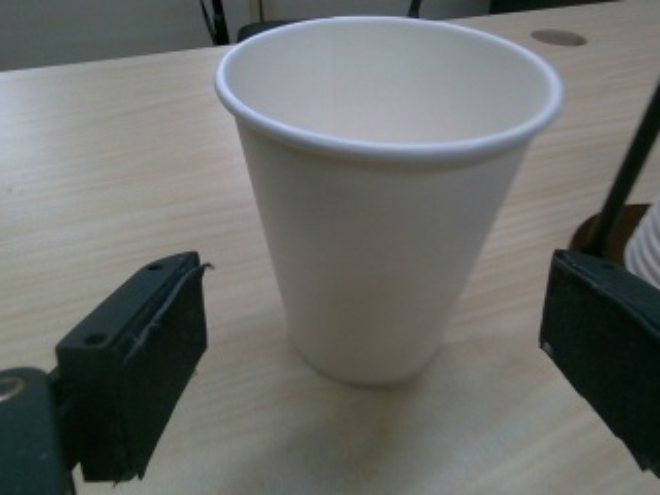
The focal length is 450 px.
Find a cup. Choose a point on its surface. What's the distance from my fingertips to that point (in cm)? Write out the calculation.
Where the fingertips would meet: pixel (368, 277), depth: about 11.4 cm
Cup: pixel (388, 207), depth: about 8.6 cm
Forward = object depth - fingertip depth = 8.6 - 11.4 = -2.8 cm
Right of the fingertips: about 0.2 cm
Down from the fingertips: about -1.5 cm
Straight-line distance = sqrt(forward^2 + right^2 + down^2) = sqrt((-2.8)^2 + 0.2^2 + (-1.5)^2) = 3.2 cm
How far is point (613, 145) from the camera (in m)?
0.26
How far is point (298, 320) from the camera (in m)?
0.13
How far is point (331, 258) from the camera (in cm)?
10.1
